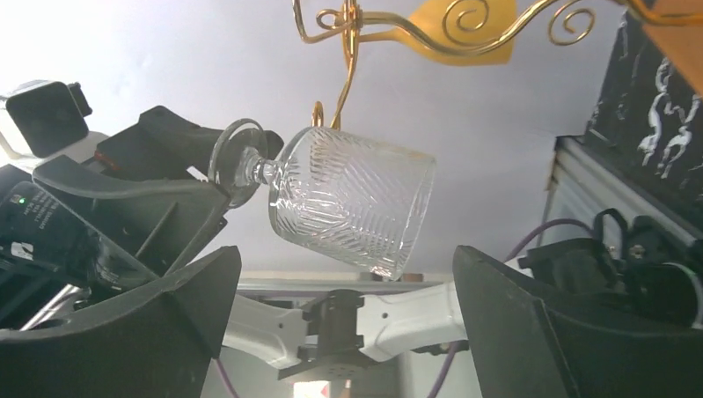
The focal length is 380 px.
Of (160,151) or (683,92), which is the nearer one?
(160,151)

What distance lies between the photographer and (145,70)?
601 millimetres

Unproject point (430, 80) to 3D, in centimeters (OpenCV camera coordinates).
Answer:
(12.4, -18.4, 59.7)

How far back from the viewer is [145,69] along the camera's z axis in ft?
1.967

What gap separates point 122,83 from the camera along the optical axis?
61.1 cm

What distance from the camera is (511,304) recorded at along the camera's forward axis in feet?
0.317

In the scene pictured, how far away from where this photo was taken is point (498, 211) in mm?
702

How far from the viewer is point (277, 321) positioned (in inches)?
17.39

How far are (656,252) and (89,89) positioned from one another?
2.644 ft

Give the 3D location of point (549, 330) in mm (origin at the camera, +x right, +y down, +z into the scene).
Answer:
(41, 27, 78)

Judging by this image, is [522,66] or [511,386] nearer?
[511,386]

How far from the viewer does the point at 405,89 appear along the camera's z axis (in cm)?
60.4

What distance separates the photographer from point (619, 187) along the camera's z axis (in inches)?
17.28

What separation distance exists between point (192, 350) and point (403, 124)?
56.7cm

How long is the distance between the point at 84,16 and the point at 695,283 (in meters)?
0.817

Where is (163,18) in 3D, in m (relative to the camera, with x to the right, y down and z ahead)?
(-0.279, -0.268, 0.565)

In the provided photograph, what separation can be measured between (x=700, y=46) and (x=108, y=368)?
43.9cm

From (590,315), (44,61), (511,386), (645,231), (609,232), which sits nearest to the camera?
(590,315)

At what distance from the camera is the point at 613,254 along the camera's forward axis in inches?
17.25

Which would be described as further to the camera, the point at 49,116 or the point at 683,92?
the point at 683,92

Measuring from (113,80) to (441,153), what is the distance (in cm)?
55.0

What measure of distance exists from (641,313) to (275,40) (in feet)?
1.832

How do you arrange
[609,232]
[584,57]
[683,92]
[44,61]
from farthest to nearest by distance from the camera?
[44,61] > [584,57] > [609,232] > [683,92]
